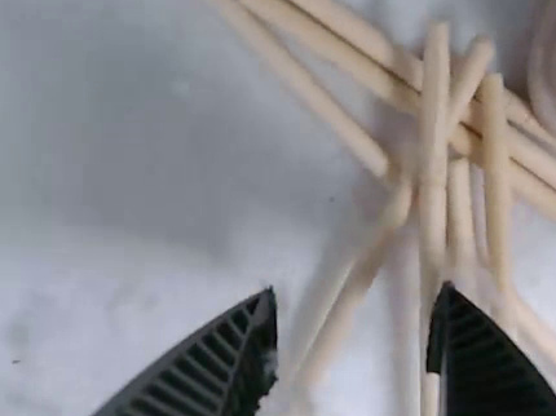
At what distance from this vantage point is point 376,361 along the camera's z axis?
146mm

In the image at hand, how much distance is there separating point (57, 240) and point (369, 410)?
0.287ft

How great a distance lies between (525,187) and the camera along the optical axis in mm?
133

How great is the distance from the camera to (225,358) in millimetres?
107

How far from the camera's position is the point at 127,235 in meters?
0.140

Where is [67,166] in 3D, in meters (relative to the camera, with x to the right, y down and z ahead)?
(-0.048, -0.010, 0.137)

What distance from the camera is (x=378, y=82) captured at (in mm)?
128

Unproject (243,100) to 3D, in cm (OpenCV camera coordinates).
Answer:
(-0.8, -2.4, 13.2)

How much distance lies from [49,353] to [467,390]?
10.2cm

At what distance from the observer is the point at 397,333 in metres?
0.144

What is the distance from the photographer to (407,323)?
0.144 meters

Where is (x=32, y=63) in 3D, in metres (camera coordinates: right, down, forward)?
(-0.054, -0.032, 0.132)

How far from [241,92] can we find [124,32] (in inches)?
1.10

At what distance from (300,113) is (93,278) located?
6.3cm

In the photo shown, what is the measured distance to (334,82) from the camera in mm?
130

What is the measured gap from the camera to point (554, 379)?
0.479 feet
